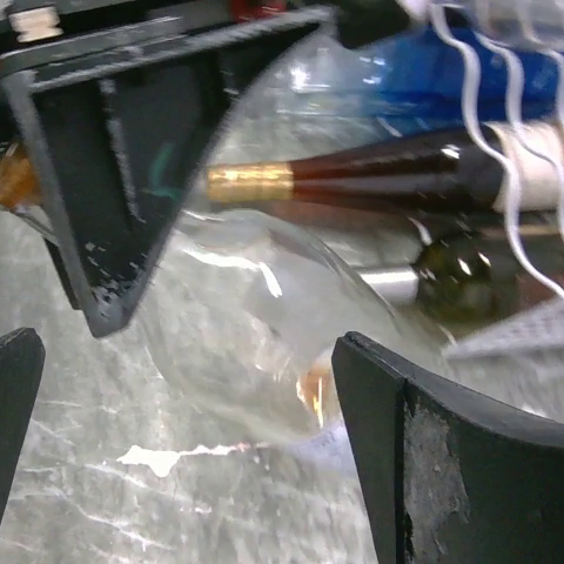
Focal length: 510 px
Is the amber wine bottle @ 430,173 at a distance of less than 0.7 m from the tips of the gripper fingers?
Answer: Yes
